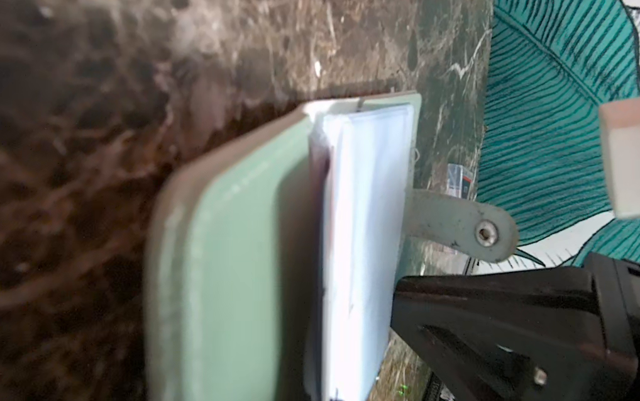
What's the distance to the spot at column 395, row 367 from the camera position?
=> Estimated at 23.6 cm.
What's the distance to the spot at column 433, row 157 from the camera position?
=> Estimated at 25.7 cm.
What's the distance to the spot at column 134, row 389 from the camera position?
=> Estimated at 7.1 cm.
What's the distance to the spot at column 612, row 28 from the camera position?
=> Estimated at 44.6 cm.
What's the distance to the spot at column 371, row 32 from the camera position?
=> Estimated at 14.0 cm.
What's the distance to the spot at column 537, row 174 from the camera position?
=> Estimated at 53.5 cm.
